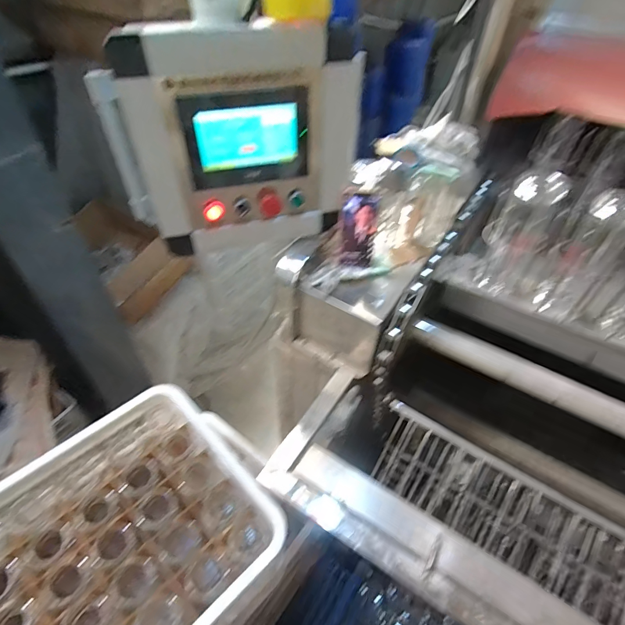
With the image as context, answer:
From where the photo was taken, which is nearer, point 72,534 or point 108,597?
point 108,597

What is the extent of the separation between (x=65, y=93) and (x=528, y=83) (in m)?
1.625

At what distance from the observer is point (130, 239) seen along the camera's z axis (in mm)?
1826

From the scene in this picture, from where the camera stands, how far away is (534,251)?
647 millimetres

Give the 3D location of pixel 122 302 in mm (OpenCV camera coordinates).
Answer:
(-731, -37, 1455)

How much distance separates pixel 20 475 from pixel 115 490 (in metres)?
0.171

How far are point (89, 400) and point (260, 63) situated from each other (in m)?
1.385

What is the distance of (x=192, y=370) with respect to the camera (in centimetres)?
181.9

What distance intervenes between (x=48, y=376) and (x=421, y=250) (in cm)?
144.0

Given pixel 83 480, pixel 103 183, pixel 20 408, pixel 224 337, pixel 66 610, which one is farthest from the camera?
pixel 224 337

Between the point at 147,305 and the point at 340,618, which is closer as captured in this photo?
the point at 340,618

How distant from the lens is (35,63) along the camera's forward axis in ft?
4.552

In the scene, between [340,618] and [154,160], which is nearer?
[154,160]

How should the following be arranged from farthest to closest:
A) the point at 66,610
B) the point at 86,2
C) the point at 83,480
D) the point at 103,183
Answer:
the point at 103,183
the point at 86,2
the point at 83,480
the point at 66,610

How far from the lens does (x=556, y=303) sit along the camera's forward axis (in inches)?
28.00

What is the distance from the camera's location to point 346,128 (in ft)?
2.234

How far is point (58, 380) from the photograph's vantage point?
4.773 feet

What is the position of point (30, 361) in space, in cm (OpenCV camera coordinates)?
(-108.8, 18.7, 146.1)

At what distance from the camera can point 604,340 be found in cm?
66.6

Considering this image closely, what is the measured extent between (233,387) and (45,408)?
80.6 cm

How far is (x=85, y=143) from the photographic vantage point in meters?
1.583

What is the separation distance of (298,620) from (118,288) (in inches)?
51.42

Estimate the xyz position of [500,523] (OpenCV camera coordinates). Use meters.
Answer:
(0.387, 0.434, 0.780)
